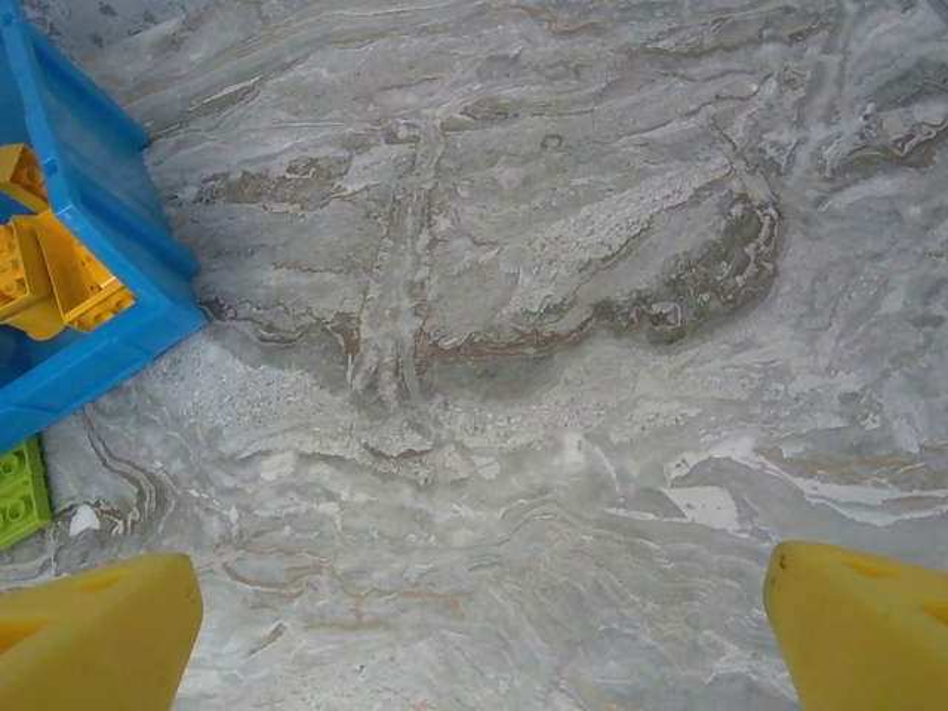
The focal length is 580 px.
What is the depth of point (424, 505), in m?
0.310
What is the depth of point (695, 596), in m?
0.268
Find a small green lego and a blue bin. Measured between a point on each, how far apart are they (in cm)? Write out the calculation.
Small green lego: pixel (24, 499), depth ≈ 35.5 cm
Blue bin: pixel (86, 144), depth ≈ 36.0 cm
Offset across the image ≈ 22.5 cm
Depth offset = 36.0 - 35.5 = 0.5 cm
Distance = √(offset across the image² + depth offset²) = √(22.5² + 0.5²) = 22.5 cm
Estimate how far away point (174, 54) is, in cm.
48.0
